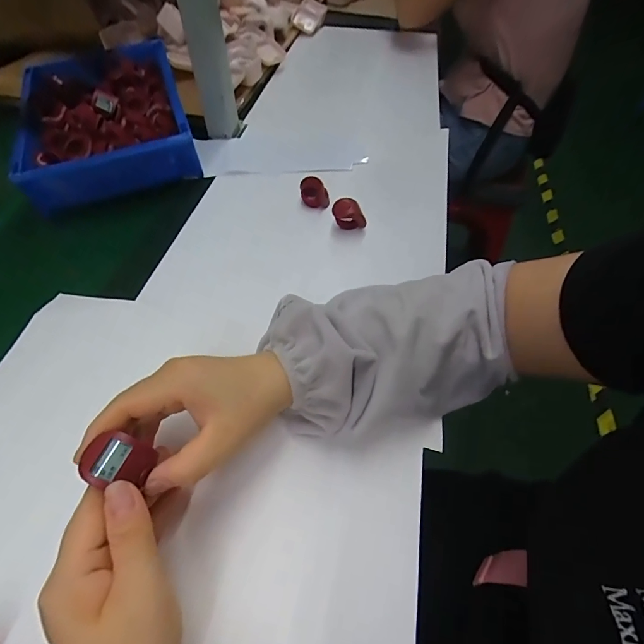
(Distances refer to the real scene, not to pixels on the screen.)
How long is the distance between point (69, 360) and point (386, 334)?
696 mm

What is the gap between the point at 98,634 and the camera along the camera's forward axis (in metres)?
0.185

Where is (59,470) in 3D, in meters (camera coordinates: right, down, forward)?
(-0.490, 0.277, 0.743)

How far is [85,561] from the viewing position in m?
0.199

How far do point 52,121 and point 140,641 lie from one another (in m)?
0.628

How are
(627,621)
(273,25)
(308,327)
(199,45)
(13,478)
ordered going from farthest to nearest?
1. (273,25)
2. (13,478)
3. (199,45)
4. (308,327)
5. (627,621)

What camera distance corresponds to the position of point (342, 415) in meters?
0.282

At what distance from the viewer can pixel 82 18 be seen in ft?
2.471

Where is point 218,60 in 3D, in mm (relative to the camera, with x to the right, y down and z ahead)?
(-141, -356, 542)

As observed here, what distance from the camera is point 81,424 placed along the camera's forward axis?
0.766 metres

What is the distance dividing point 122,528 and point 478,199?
1042 mm

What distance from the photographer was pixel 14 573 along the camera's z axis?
0.664 metres

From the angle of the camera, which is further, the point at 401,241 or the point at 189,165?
the point at 401,241

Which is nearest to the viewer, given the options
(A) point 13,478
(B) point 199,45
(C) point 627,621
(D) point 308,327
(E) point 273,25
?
(C) point 627,621

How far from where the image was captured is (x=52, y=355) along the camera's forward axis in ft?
2.404

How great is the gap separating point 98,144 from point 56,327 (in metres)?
0.371

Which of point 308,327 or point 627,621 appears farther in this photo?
point 308,327

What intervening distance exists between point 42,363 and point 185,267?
318 mm

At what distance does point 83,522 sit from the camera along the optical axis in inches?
8.31

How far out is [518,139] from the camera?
0.897 meters

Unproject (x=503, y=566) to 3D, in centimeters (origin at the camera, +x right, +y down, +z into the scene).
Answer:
(16.5, 22.3, 36.2)

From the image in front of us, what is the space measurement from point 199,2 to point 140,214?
11.18 inches

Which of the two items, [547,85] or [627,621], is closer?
[627,621]
